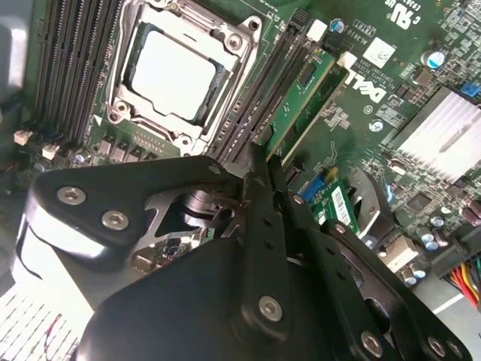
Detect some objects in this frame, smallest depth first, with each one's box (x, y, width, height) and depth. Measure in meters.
- white plastic connector: [306, 20, 22, 22]; 0.144 m
- white plastic connector: [337, 51, 21, 19]; 0.148 m
- cylindrical capacitor: [421, 50, 25, 19]; 0.152 m
- silver heatsink: [393, 87, 88, 97]; 0.167 m
- green computer motherboard: [16, 0, 465, 276]; 0.178 m
- black RAM slot: [74, 0, 47, 142]; 0.185 m
- multicolored wire bundle: [445, 258, 36, 53]; 0.191 m
- cylindrical capacitor: [469, 200, 12, 18]; 0.196 m
- cylindrical capacitor: [461, 208, 20, 19]; 0.198 m
- white plastic connector: [14, 130, 19, 16]; 0.198 m
- white plastic connector: [42, 144, 18, 16]; 0.202 m
- cylindrical capacitor: [433, 229, 16, 18]; 0.206 m
- cylindrical capacitor: [416, 227, 22, 24]; 0.207 m
- cylindrical capacitor: [430, 216, 15, 12]; 0.208 m
- white plastic connector: [382, 235, 37, 38]; 0.209 m
- cylindrical capacitor: [410, 262, 16, 17]; 0.224 m
- cylindrical capacitor: [401, 268, 16, 18]; 0.230 m

